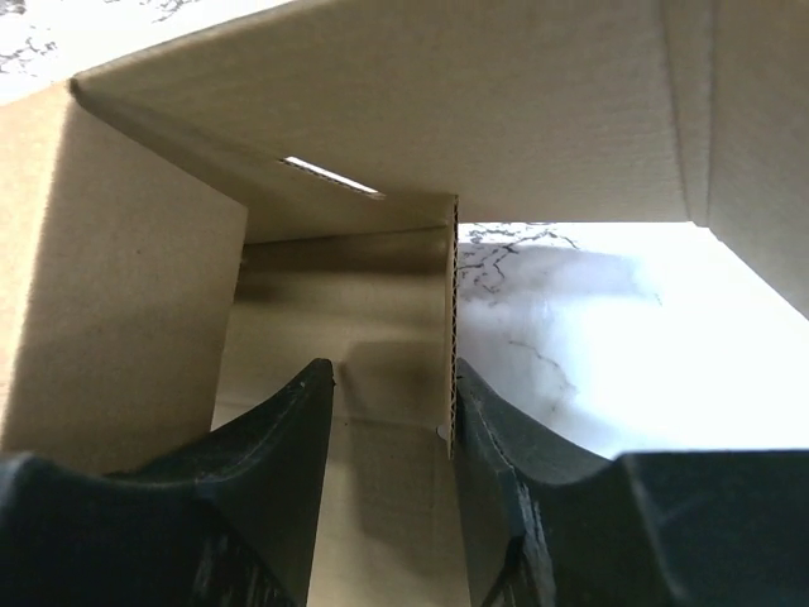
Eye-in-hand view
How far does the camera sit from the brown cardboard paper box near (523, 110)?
It's roughly 8.6 cm from the lens.

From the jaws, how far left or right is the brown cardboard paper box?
It's 2.6 cm right.

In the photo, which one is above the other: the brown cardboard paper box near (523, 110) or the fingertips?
The brown cardboard paper box near (523, 110) appears above the fingertips in the photo.

